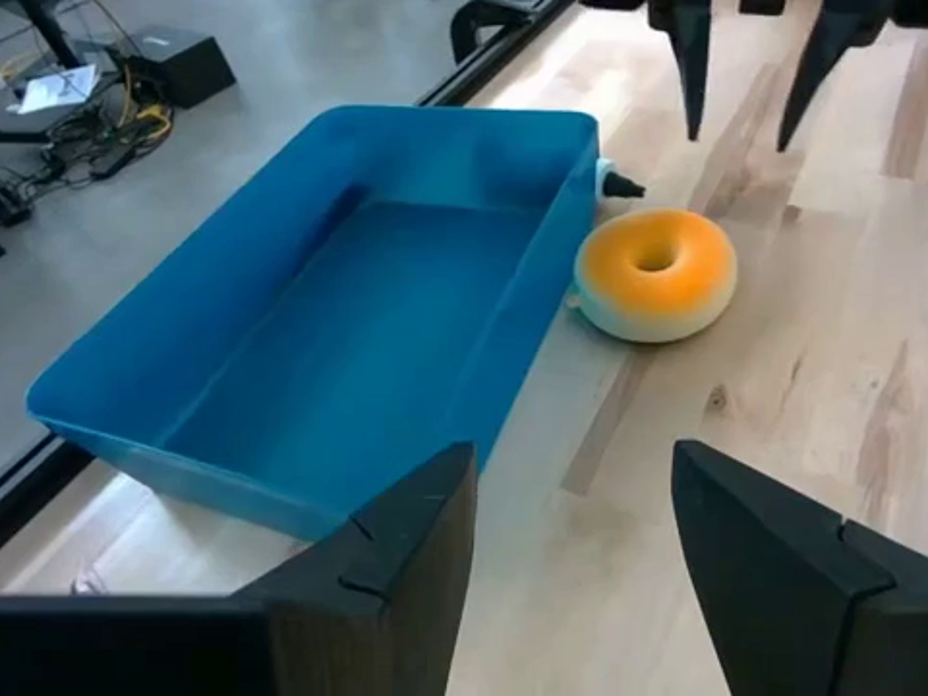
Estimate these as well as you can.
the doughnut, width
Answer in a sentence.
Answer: The span of the doughnut from edge to edge is 0.077 metres.
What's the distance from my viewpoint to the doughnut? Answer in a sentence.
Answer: Judging by eye, the doughnut is 0.321 metres from the camera.
